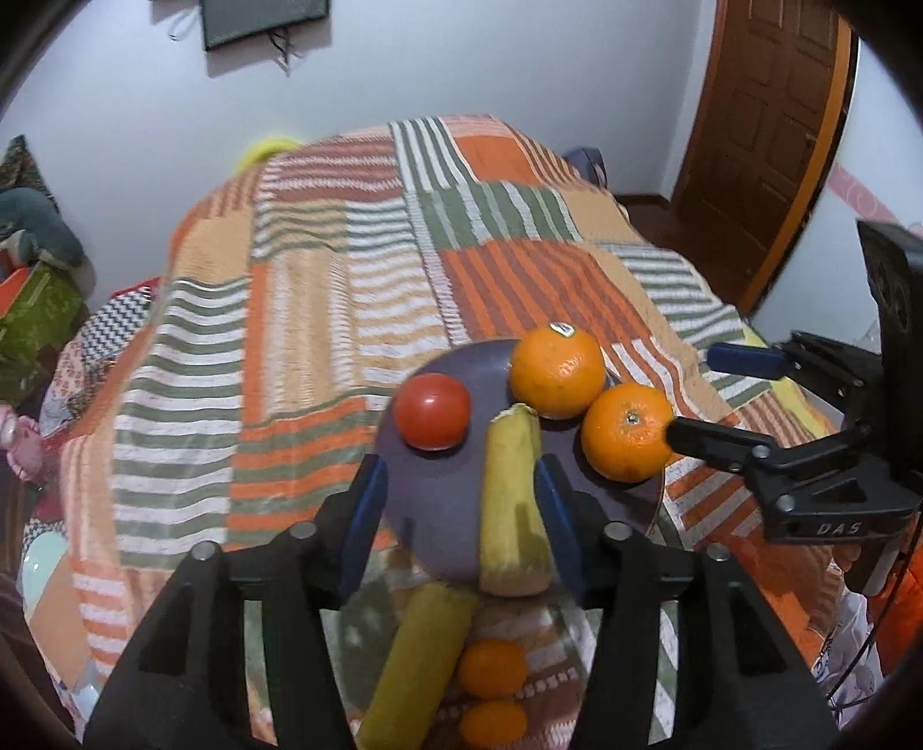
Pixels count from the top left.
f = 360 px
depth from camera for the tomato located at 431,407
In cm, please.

I'd estimate 20.8 centimetres.

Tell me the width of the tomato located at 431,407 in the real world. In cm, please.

roughly 4.8 centimetres

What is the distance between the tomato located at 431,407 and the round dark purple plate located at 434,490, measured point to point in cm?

Somewhere around 5.3 centimetres.

